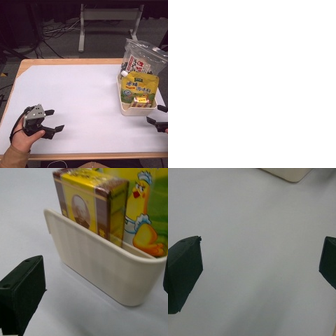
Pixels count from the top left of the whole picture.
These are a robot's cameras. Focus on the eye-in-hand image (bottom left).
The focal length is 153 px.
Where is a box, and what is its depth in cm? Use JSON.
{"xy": [93, 199], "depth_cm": 10.8}
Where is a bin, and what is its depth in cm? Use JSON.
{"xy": [100, 262], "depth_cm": 13.7}
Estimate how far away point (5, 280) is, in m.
0.067
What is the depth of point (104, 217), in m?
0.111
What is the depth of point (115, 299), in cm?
16.8
